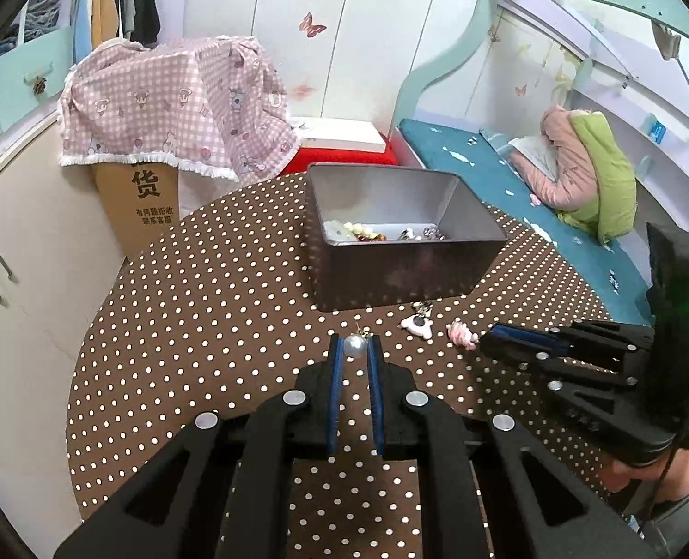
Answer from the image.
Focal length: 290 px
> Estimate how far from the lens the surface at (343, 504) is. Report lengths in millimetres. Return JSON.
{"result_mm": 123}
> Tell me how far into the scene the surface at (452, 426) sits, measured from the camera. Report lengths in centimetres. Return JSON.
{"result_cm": 6.2}
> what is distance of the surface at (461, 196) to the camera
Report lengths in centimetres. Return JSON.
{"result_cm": 23.8}
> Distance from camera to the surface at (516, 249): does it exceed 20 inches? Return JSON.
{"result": false}
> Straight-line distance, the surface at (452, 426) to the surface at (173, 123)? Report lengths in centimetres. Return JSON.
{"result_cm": 81.0}
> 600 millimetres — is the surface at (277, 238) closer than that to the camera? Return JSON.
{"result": true}
